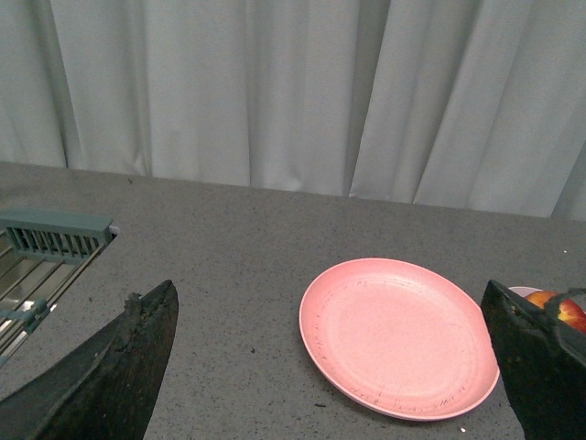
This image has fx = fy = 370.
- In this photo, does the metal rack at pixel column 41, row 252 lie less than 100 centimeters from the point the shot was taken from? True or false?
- True
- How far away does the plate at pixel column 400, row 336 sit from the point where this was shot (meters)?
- 0.438 meters
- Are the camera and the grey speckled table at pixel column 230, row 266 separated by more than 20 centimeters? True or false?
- True
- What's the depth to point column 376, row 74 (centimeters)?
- 58.8 centimeters
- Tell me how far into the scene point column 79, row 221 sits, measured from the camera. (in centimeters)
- 62.0 centimeters
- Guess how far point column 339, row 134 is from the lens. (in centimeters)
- 66.7 centimeters
